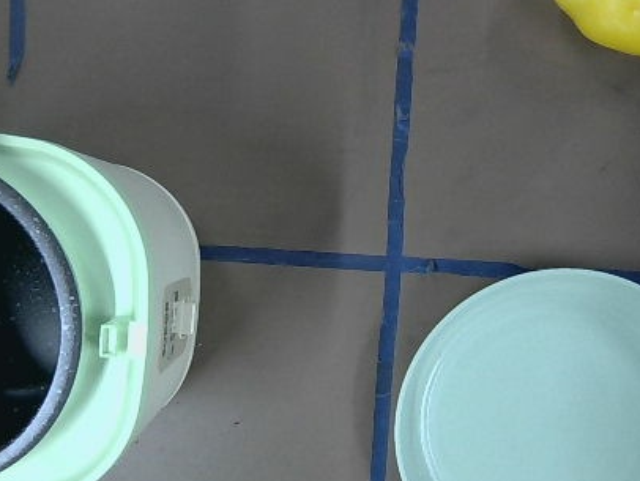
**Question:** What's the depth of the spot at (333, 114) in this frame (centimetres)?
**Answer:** 46.5 cm from the camera.

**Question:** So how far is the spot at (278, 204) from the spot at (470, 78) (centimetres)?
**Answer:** approx 14.2 cm

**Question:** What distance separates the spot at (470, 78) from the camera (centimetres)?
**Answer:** Roughly 46.1 cm from the viewpoint.

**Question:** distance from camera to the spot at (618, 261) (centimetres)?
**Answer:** I'd estimate 45.9 cm.

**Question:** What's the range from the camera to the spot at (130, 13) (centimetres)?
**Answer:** Somewhere near 47.0 cm.

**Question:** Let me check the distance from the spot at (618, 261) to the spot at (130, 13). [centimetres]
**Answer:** Approximately 34.3 cm.

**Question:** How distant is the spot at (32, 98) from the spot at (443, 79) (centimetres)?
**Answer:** About 26.0 cm, straight-line.

